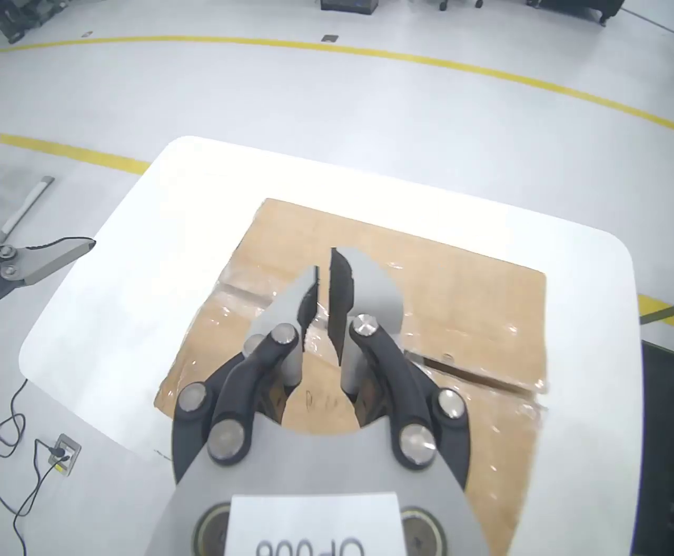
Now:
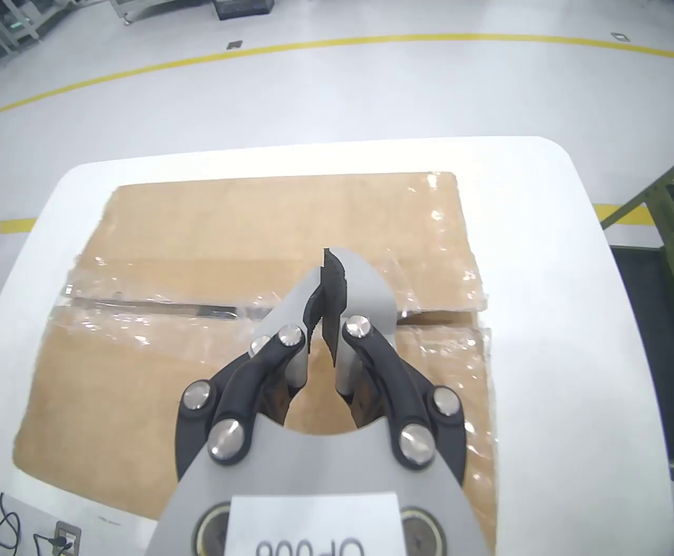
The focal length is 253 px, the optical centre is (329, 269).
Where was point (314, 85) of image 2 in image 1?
[396, 98]
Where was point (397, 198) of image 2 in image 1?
[496, 283]
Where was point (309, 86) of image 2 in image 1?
[392, 98]
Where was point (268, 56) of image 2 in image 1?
[359, 57]
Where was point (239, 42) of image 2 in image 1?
[335, 36]
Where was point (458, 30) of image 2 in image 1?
[551, 80]
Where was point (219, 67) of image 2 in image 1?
[311, 56]
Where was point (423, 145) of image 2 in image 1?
[504, 211]
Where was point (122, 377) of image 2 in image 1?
hidden
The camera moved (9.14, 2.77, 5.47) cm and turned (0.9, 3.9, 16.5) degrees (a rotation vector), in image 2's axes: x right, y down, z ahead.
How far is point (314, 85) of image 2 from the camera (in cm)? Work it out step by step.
Same point in image 1: (396, 98)
Lens distortion: too large to triangulate
Depth by eye ≈ 152.9 cm
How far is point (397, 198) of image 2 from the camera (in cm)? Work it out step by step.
Same point in image 1: (496, 283)
Lens distortion: too large to triangulate
Depth by eye ≈ 19.3 cm
